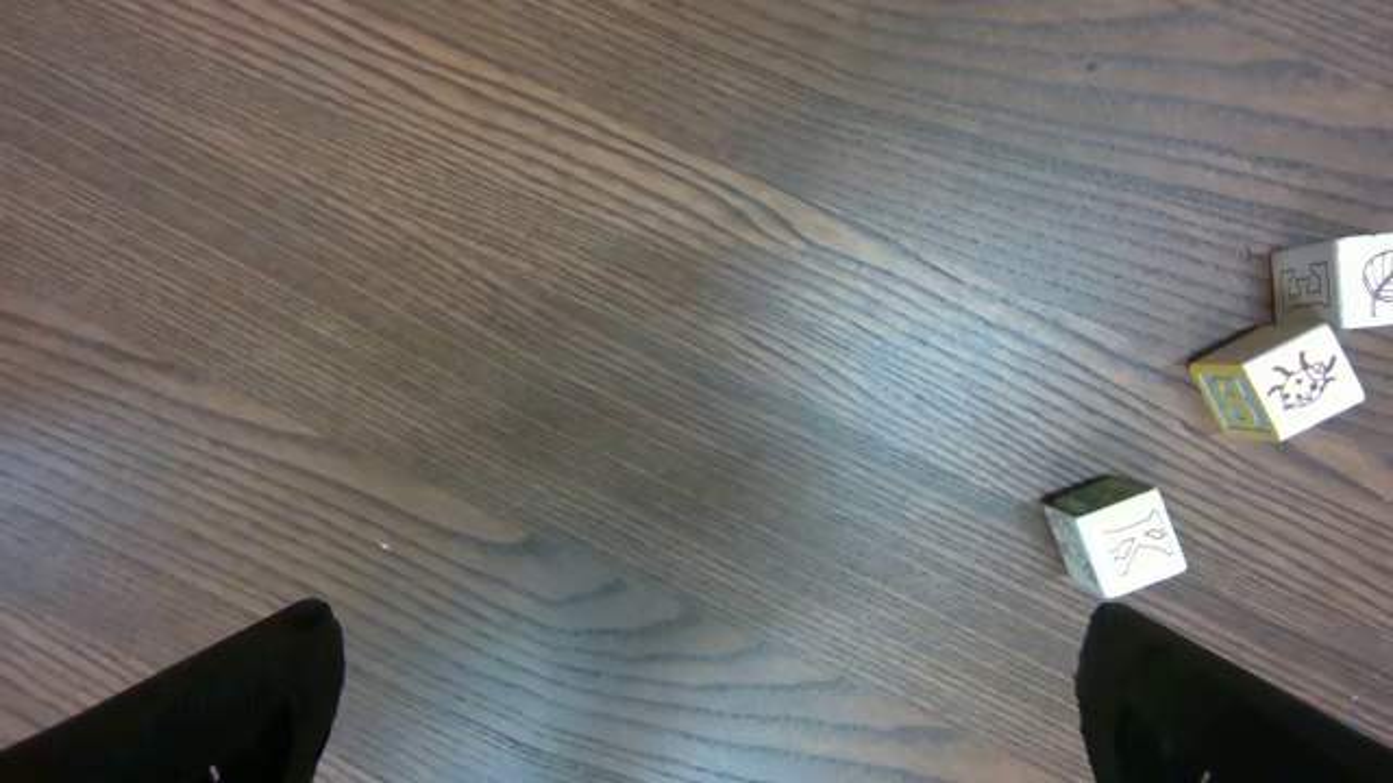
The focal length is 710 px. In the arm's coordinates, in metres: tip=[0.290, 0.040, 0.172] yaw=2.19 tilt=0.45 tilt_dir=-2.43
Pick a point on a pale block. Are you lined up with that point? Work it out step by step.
Pale block: pixel (1333, 275)
Going straight down, the gripper lands at: (716, 475)
Error right in the image ~ 0.207 m
Error up in the image ~ 0.073 m
Image right, in the arm's axes = (cos(yaw), sin(yaw)) = (cos(2.19), sin(2.19)) = (-0.580, 0.814)
Image up, in the arm's axes = (-sin(yaw), cos(yaw)) = (-0.814, -0.580)
Move = error right * image right + error up * image up = 0.207 * (-0.580, 0.814) + 0.073 * (-0.814, -0.580) = (-0.179, 0.126) m
Goal = tip + move = (0.290, 0.040) + (-0.179, 0.126) = (0.111, 0.166) m
Distance to move = sqrt((-0.179)**2 + 0.126**2) = 0.219 m
Lined up (within 0.02 m)? 0.219 >= 0.02, so no
